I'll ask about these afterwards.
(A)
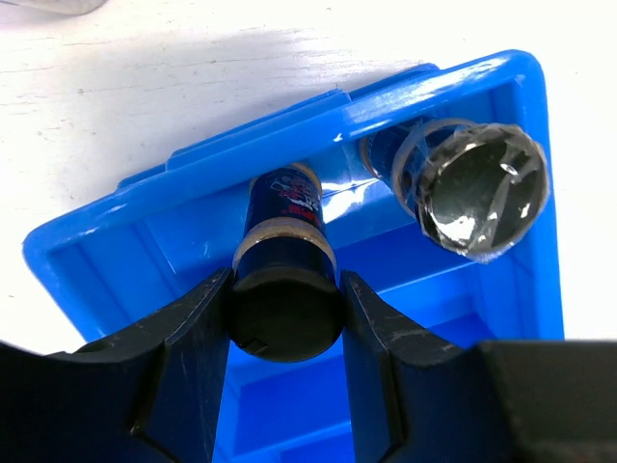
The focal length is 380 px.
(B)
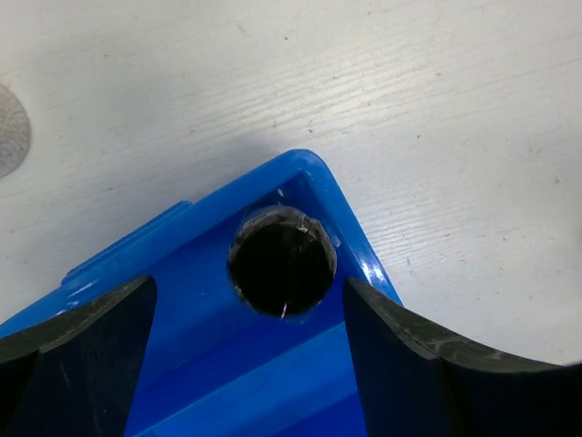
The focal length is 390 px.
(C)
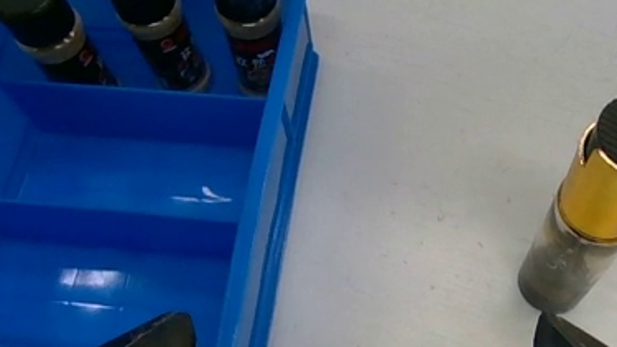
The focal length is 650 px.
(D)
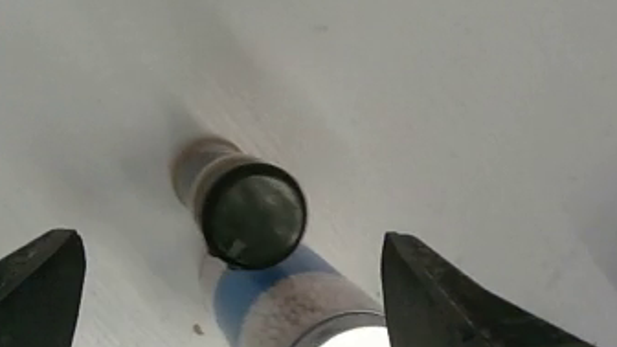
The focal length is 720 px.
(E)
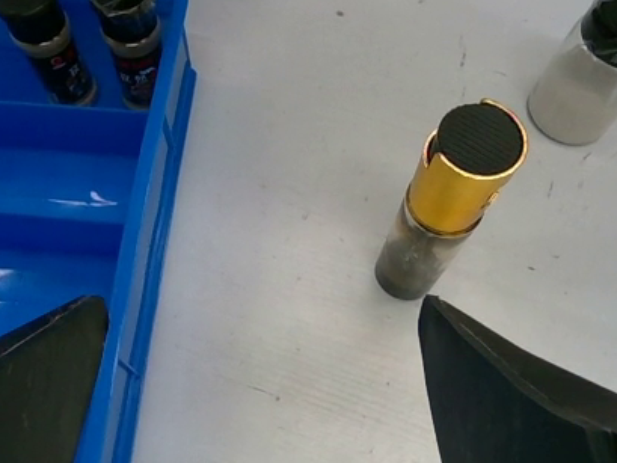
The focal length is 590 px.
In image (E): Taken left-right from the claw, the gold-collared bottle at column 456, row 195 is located 3 inches to the right.
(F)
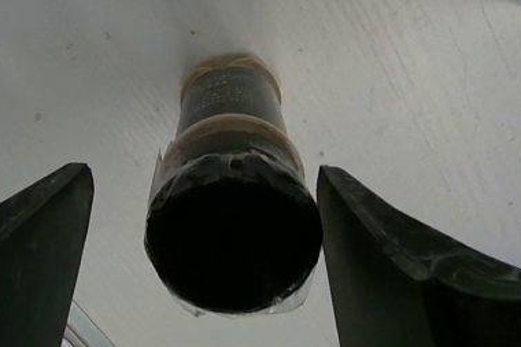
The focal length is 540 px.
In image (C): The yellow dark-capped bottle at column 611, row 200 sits 10 inches from the camera.
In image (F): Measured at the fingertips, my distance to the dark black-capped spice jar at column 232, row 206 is 1 inch.
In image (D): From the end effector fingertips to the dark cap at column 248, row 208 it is 4 inches.
